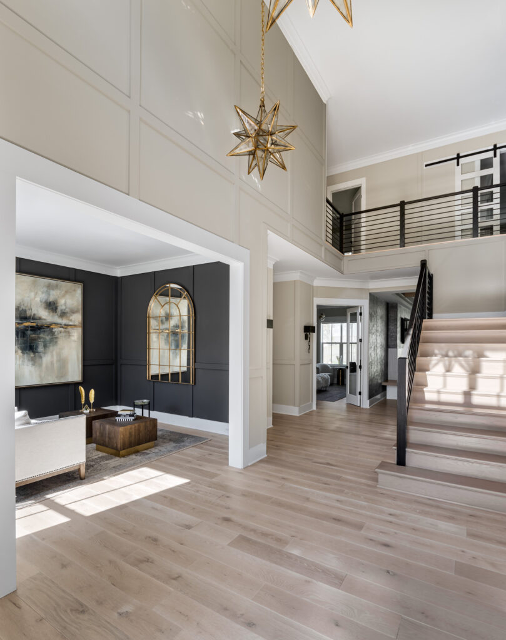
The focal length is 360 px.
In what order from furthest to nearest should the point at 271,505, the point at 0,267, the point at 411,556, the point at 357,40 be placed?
1. the point at 357,40
2. the point at 271,505
3. the point at 411,556
4. the point at 0,267

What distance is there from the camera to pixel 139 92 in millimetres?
2750

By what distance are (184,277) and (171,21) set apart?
12.2 ft

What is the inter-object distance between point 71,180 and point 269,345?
4.43 meters

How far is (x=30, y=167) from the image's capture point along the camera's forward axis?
2.04 m

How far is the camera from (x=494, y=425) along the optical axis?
12.3 ft

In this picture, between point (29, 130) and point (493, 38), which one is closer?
point (29, 130)

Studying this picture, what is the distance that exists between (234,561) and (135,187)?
272cm

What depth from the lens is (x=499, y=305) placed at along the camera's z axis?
20.0ft

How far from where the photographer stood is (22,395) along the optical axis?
18.7 ft

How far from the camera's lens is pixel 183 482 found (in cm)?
362

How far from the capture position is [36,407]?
5898 millimetres

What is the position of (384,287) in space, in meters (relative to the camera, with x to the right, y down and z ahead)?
(2.93, -0.73, 7.98)

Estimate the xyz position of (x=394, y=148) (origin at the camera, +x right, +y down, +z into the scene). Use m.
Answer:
(3.12, -3.79, 7.90)

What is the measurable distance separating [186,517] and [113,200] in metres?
2.52

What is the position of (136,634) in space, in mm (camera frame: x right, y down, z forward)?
(-572, 1539, 1751)

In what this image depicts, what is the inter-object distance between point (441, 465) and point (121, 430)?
142 inches

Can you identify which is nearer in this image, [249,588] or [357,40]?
[249,588]

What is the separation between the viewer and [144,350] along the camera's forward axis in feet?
22.4

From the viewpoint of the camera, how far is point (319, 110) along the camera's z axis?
20.3 ft

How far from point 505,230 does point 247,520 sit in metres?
6.69

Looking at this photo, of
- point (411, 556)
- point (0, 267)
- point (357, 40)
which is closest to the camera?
point (0, 267)

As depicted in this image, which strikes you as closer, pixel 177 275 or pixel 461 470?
pixel 461 470
